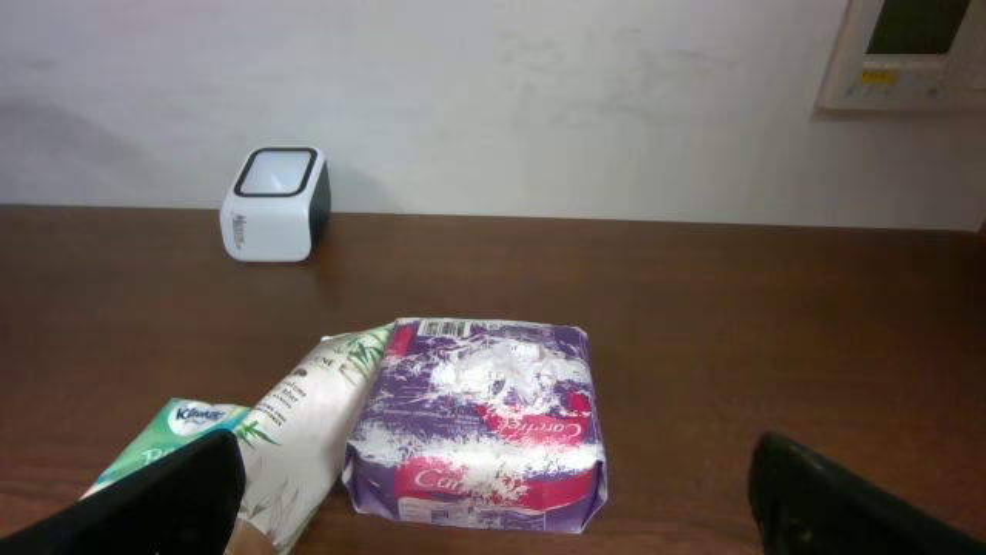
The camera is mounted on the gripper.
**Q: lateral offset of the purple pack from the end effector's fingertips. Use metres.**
Left by 0.008 m.

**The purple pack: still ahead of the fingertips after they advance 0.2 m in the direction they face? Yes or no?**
No.

